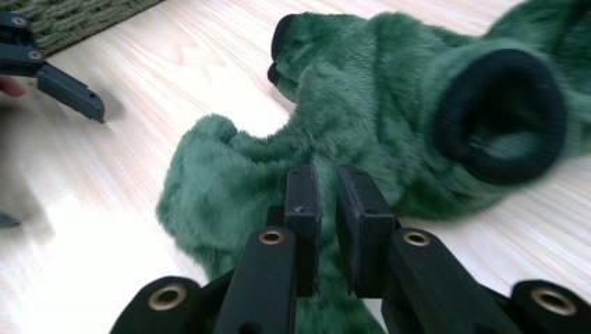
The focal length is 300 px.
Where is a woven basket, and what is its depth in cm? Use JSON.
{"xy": [66, 20], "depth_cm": 24.6}
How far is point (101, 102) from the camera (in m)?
0.20
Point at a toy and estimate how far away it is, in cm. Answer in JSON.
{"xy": [443, 109], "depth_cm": 11.5}
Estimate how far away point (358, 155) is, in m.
0.14
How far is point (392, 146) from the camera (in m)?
0.14
